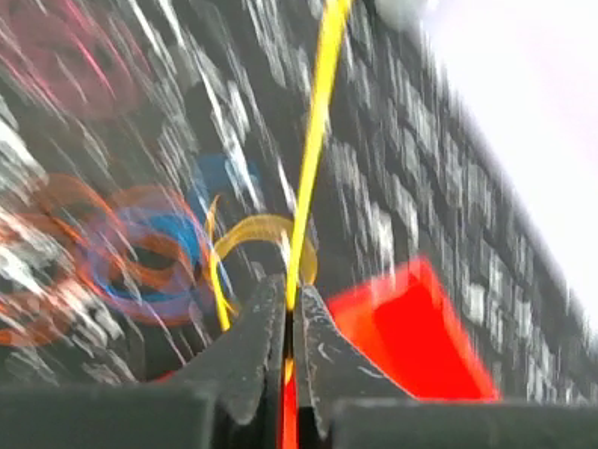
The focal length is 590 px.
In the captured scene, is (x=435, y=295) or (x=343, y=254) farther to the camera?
(x=343, y=254)

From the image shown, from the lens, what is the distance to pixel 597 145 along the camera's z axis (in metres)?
0.746

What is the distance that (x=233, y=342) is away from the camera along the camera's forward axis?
0.325ft

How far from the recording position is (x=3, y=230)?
428 millimetres

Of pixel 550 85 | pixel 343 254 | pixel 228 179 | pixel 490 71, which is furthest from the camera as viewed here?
pixel 490 71

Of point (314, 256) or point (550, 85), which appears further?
point (550, 85)

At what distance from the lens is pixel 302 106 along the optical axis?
657 mm

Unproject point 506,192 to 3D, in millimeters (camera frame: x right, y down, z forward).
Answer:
(284, -43, 801)

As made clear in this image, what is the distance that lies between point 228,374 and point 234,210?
1.524 feet

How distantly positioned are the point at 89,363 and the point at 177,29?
0.356 meters

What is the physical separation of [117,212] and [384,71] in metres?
0.434

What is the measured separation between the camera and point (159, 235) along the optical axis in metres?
0.494

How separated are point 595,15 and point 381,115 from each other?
0.289m

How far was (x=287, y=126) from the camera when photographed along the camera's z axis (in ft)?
2.072

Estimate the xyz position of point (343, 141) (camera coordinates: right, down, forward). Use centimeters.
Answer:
(5.1, -9.5, 67.0)

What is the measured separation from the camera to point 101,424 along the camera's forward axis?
32mm

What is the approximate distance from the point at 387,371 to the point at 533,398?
2.092 ft

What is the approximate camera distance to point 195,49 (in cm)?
60.8

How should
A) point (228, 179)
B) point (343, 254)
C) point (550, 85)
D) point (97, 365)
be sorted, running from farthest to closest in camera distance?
point (550, 85)
point (343, 254)
point (228, 179)
point (97, 365)

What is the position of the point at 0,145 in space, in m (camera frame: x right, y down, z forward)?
(-0.231, -0.061, 0.454)

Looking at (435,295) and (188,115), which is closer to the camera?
(435,295)

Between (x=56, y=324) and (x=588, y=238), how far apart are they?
0.671 metres

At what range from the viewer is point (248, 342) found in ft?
0.327
